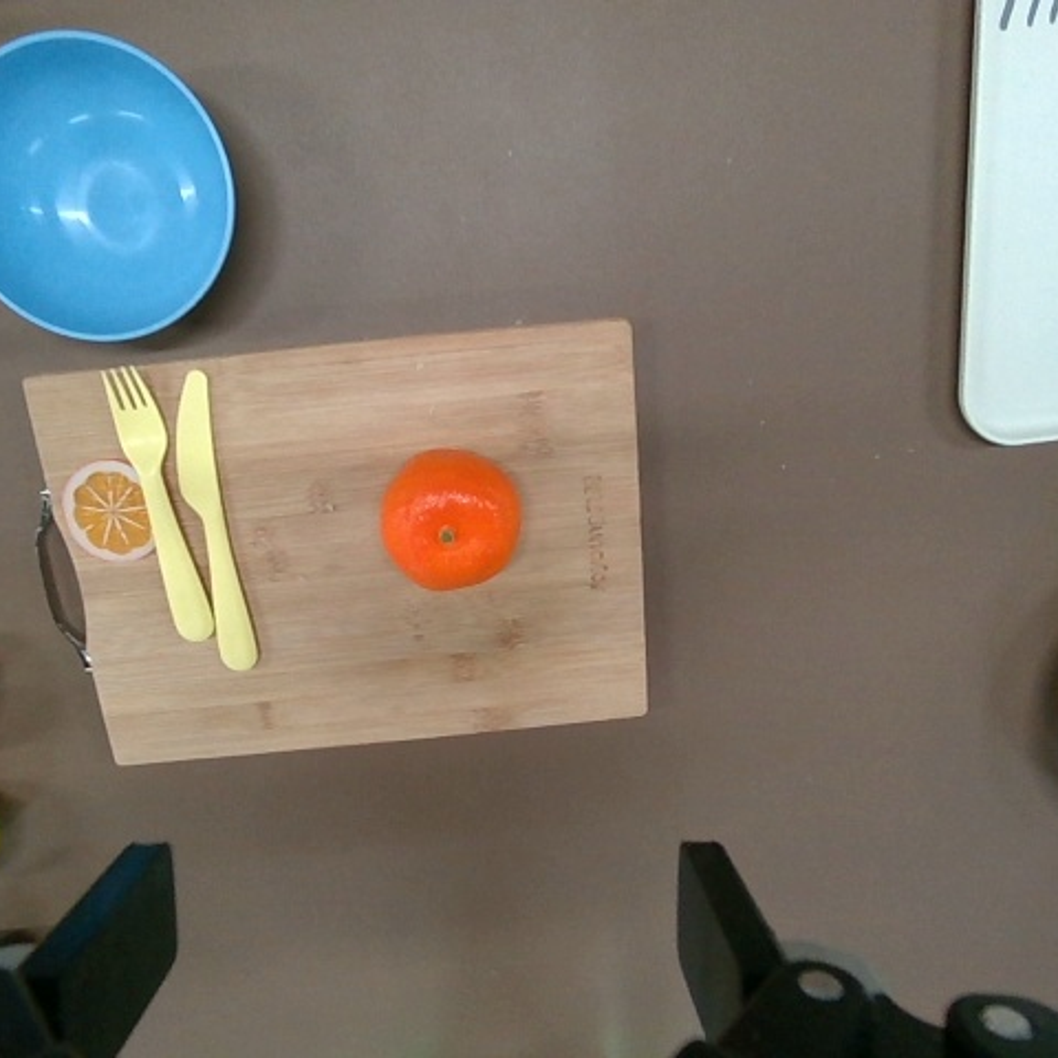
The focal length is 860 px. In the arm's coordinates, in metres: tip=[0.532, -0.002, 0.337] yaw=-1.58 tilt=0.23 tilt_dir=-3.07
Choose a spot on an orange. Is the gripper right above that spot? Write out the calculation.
Orange: at (448, 505)
Going straight down, the gripper lands at: (450, 494)
Offset right in the image ≈ -0.001 m
Offset up in the image ≈ -0.005 m
Image right, in the arm's axes = (cos(yaw), sin(yaw)) = (cos(-1.58), sin(-1.58)) = (-0.009, -1.000)
Image up, in the arm's axes = (-sin(yaw), cos(yaw)) = (1.000, -0.009)
Move = offset right · image right + offset up · image up = -0.001 · (-0.009, -1.000) + (-0.005) · (1.000, -0.009) = (-0.005, 0.001) m
Target = tip + move = (0.532, -0.002) + (-0.005, 0.001) = (0.527, -0.001) m
Distance to move = √((-0.005)² + 0.001²) = 0.005 m
Lined up (within 0.02 m)? 0.005 < 0.02, so yes
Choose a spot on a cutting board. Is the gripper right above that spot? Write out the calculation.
Cutting board: at (371, 655)
Going straight down, the gripper lands at: (450, 494)
Offset right in the image ≈ -0.051 m
Offset up in the image ≈ -0.111 m
Image right, in the arm's axes = (cos(yaw), sin(yaw)) = (cos(-1.58), sin(-1.58)) = (-0.009, -1.000)
Image up, in the arm's axes = (-sin(yaw), cos(yaw)) = (1.000, -0.009)
Move = offset right · image right + offset up · image up = -0.051 · (-0.009, -1.000) + (-0.111) · (1.000, -0.009) = (-0.111, 0.052) m
Target = tip + move = (0.532, -0.002) + (-0.111, 0.052) = (0.421, 0.050) m
Distance to move = √((-0.111)² + 0.052²) = 0.123 m
Lined up (within 0.02 m)? 0.123 ≥ 0.02, so no
